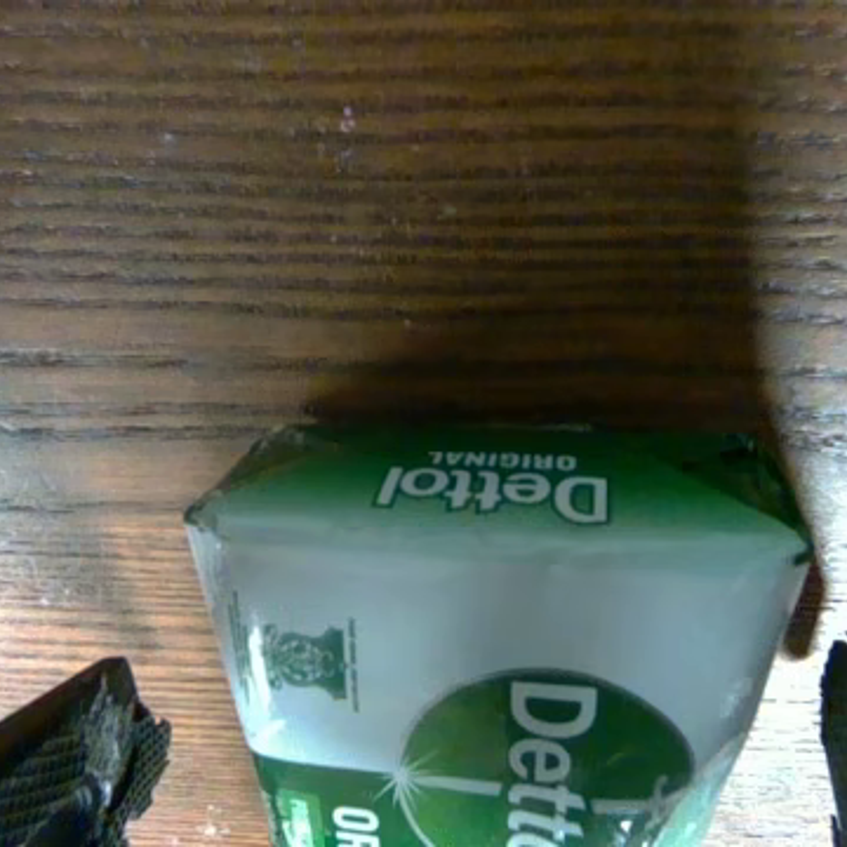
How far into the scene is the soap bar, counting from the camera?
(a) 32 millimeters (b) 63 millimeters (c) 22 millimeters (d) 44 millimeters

(b) 63 millimeters

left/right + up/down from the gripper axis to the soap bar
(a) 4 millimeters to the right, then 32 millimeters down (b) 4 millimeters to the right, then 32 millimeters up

(b) 4 millimeters to the right, then 32 millimeters up

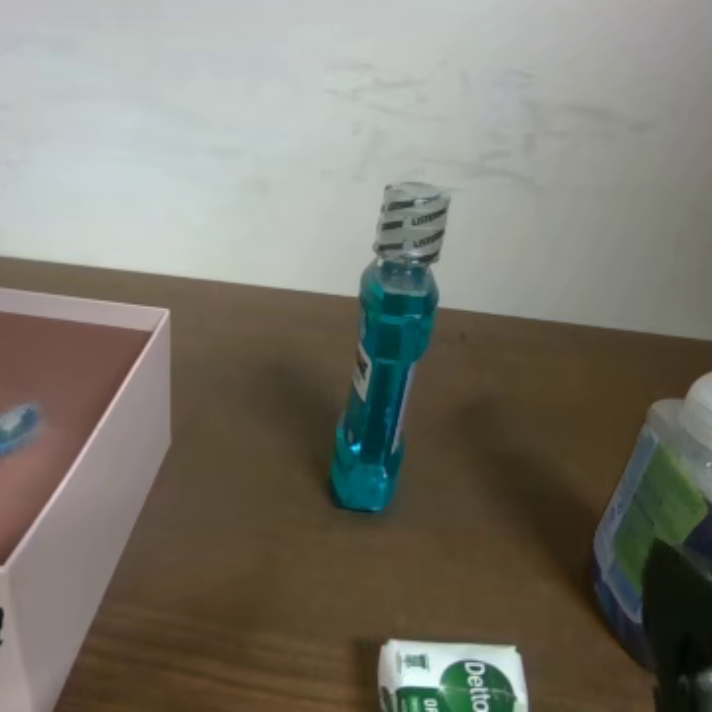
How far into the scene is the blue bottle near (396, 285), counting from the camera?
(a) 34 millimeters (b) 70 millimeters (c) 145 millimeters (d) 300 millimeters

(d) 300 millimeters

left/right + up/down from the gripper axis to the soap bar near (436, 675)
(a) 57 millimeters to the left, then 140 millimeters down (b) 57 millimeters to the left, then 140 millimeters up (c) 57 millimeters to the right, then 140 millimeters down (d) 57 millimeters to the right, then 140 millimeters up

(c) 57 millimeters to the right, then 140 millimeters down

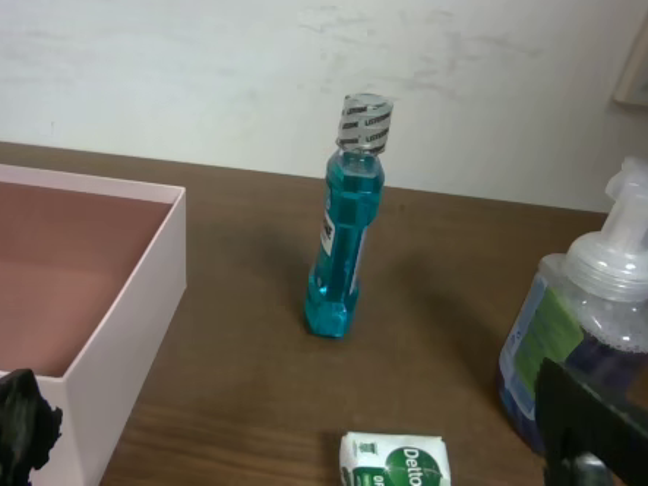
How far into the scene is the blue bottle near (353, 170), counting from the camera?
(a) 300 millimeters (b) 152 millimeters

(a) 300 millimeters

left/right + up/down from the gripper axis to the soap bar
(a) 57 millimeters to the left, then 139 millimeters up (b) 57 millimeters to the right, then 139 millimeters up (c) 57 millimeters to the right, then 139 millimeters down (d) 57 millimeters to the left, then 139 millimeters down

(c) 57 millimeters to the right, then 139 millimeters down

